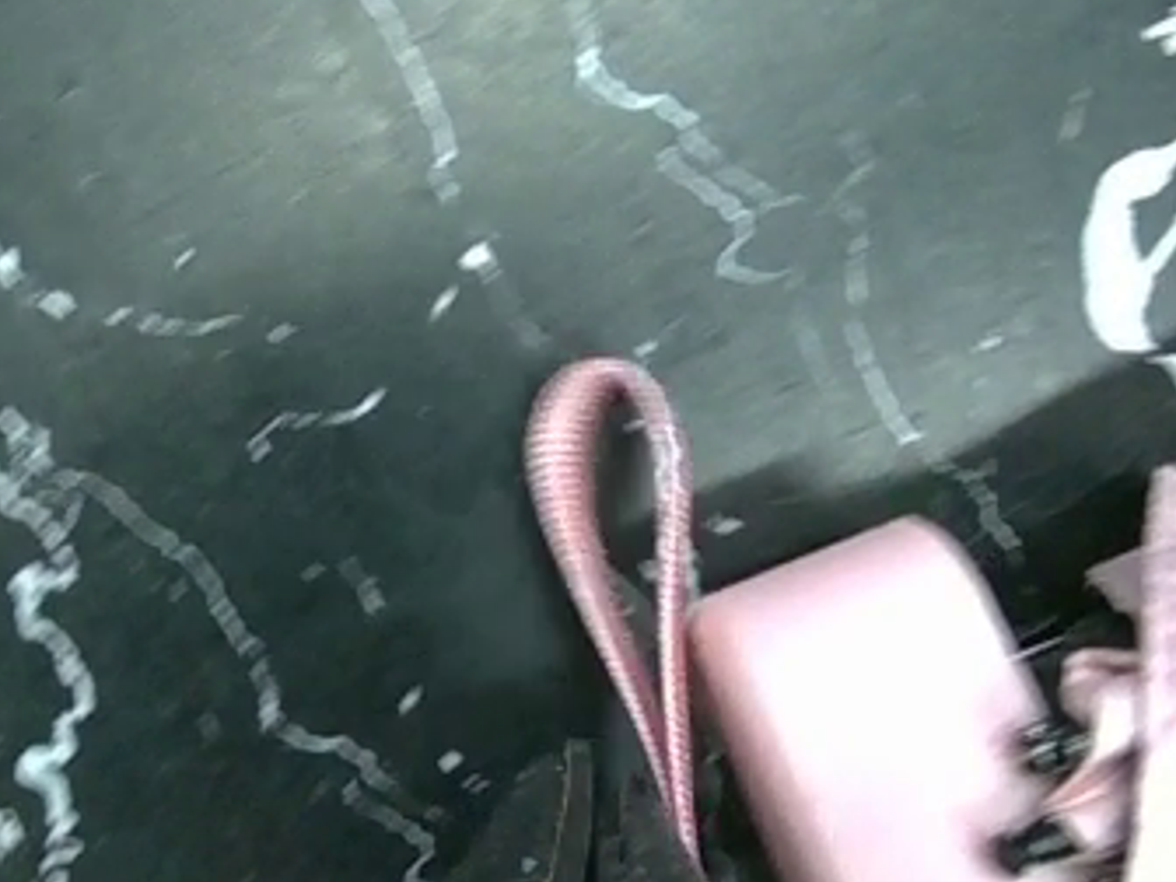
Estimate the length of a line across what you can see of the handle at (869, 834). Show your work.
True span ≈ 2.2 cm
Edge pixels: (777, 874), (1018, 771)
Apparent span = √((1018 − 777)² + (874 − 771)²) = 262 px
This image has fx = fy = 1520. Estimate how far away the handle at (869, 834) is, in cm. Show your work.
Depth = focal length × true span / apparent span = 1520 × 2.2 / 262 = 12.8 cm
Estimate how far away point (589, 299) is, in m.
0.149
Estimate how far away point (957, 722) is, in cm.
12.5
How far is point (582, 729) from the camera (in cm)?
15.8
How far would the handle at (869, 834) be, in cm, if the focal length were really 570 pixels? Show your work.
Depth = focal length × true span / apparent span = 570 × 2.2 / 262 = 4.8 cm
